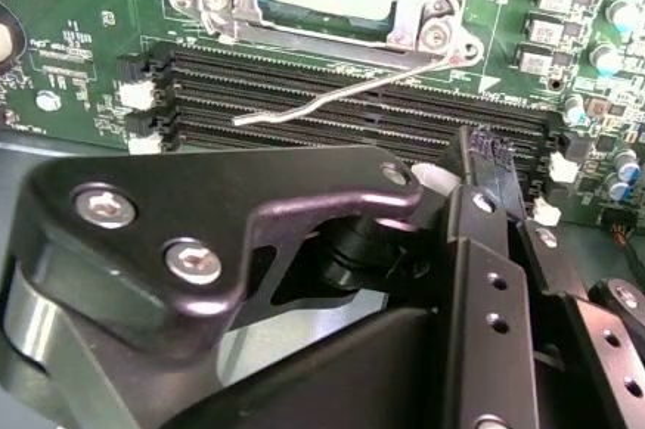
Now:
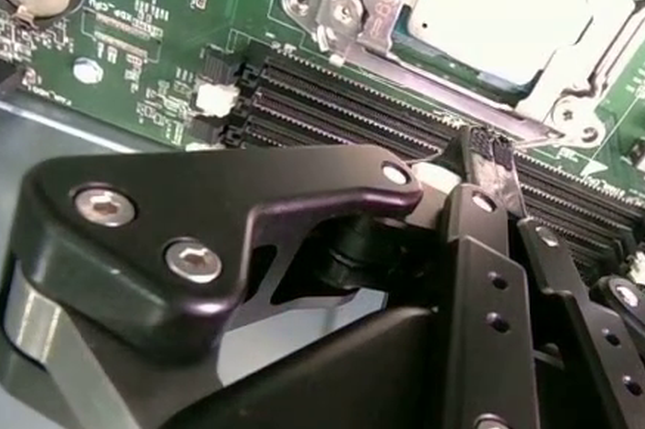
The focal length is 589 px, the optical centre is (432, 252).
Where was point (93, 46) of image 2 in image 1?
[46, 78]
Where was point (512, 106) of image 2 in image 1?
[386, 42]
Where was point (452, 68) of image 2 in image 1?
[327, 22]
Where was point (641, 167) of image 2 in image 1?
[526, 70]
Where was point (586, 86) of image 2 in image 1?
[447, 6]
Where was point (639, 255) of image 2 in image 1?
[554, 156]
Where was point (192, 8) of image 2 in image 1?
[105, 26]
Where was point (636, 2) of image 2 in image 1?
out of view
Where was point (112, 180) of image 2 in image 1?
on the gripper
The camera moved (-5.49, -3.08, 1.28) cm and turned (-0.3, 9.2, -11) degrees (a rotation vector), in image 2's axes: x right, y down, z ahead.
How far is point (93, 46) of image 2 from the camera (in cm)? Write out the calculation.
Same point in image 1: (46, 78)
Lens distortion: too large to triangulate
Depth by eye ~ 16.9 cm
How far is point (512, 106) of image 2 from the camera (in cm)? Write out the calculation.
Same point in image 1: (386, 42)
Lens distortion: small
Without the rotation = (386, 42) rotated by (0.3, -9.2, 11) degrees = (332, 20)
Parallax in x = 332 - 512 = -180 px
Pixels from centre = 332 - 432 = -100 px
Depth = (focal length * move right - pixels from centre * move ahead) / parallax = (589 * (-5.49) - (-100) * 1.28) / (-180) = (-3233.61 - (-128)) / (-180) = -3105.61 / (-180) = 17.3 cm
